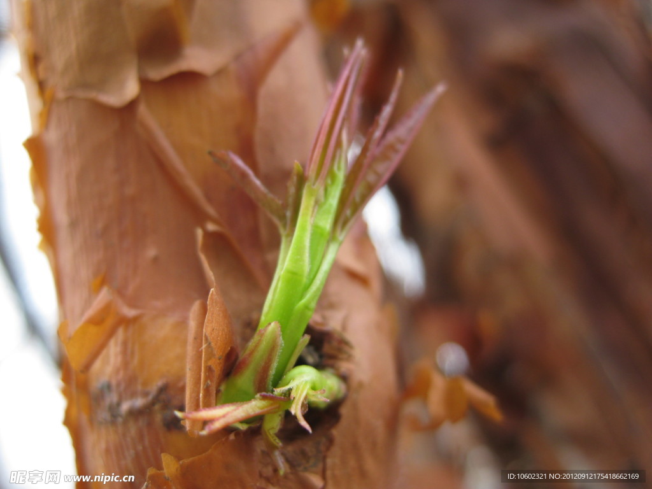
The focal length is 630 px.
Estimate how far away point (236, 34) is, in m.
0.085
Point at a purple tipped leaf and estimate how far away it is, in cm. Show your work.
Pixel: (367, 149)
Endpoints: (335, 226), (402, 72)
Size in the image = √((402 - 335)² + (226 - 72)²) = 168 px
True size ≈ 2.0 cm
Distance from the camera = focal length × true size / size in the image = 630 × 2.0 / 168 = 7.5 cm
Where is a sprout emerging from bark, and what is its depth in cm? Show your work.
Pixel: (309, 253)
Endpoints: (244, 426), (365, 51)
Size in the image = √((365 - 244)² + (426 - 51)²) = 394 px
True size ≈ 4.3 cm
Distance from the camera = focal length × true size / size in the image = 630 × 4.3 / 394 = 6.9 cm
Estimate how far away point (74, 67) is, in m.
0.080
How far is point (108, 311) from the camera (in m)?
0.074
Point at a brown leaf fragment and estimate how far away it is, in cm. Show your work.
Pixel: (216, 347)
Endpoints: (211, 406), (219, 290)
Size in the image = √((219 - 211)² + (406 - 290)²) = 116 px
True size ≈ 1.2 cm
Distance from the camera = focal length × true size / size in the image = 630 × 1.2 / 116 = 6.5 cm
